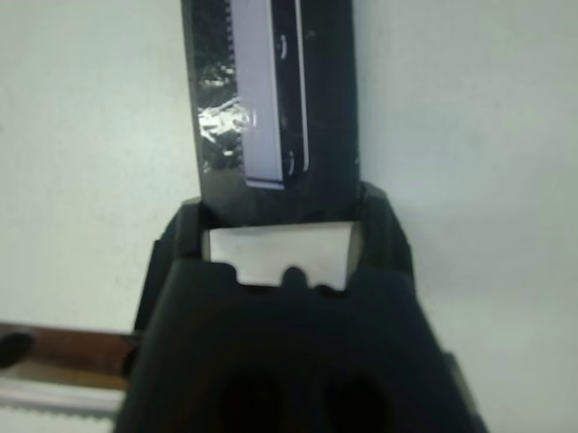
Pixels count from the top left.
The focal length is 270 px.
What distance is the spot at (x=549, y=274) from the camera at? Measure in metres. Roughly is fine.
0.11 metres
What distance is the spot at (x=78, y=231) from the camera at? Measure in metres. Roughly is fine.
0.13 metres
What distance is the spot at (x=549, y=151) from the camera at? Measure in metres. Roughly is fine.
0.11 metres
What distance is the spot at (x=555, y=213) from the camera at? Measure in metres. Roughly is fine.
0.11 metres
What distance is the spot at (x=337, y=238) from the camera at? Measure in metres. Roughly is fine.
0.12 metres
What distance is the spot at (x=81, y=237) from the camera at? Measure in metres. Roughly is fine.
0.13 metres
